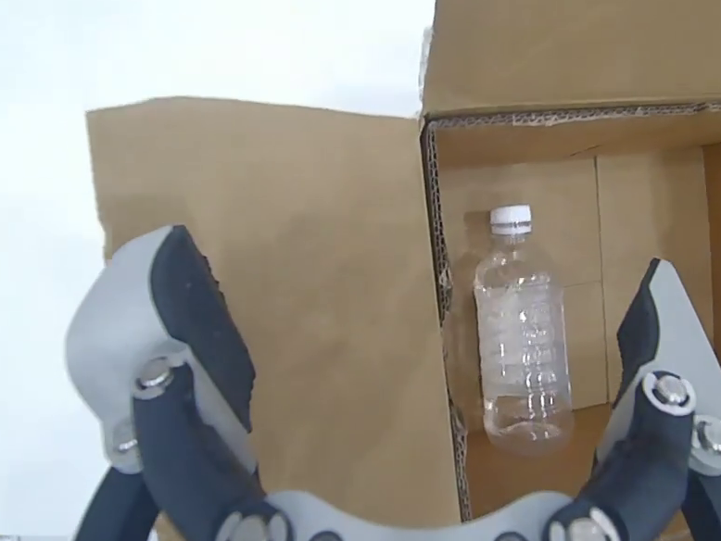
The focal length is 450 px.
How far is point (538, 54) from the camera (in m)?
0.180
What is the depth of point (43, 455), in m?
0.310
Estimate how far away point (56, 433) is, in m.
0.311
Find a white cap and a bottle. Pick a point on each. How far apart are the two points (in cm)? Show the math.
White cap: pixel (514, 218), depth ≈ 32.6 cm
Bottle: pixel (518, 293), depth ≈ 32.6 cm
Difference in the image plane ≈ 5.5 cm
Depth difference = 32.6 - 32.6 = 0.0 cm
Total distance = √(difference in the image plane² + depth difference²) = √(5.5² + 0.0²) = 5.5 cm
